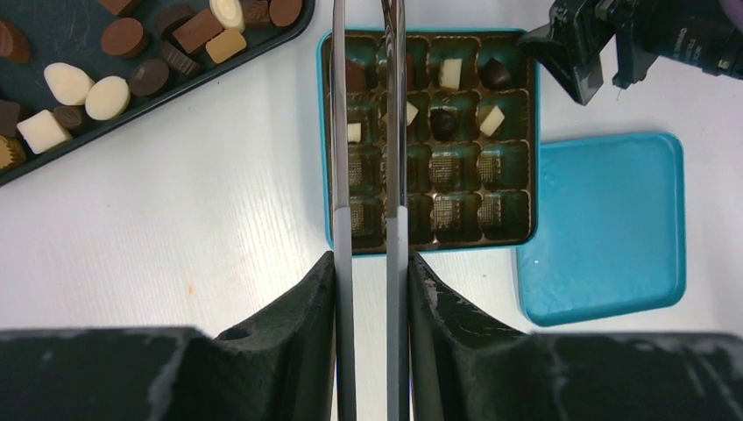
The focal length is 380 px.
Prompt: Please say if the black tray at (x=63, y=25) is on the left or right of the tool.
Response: Left

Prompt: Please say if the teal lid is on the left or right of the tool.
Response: Right

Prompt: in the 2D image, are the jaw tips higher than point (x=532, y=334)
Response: Yes

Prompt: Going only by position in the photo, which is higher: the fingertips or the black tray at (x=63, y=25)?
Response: The black tray at (x=63, y=25)

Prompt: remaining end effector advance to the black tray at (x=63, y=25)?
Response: Roughly 0.242 meters

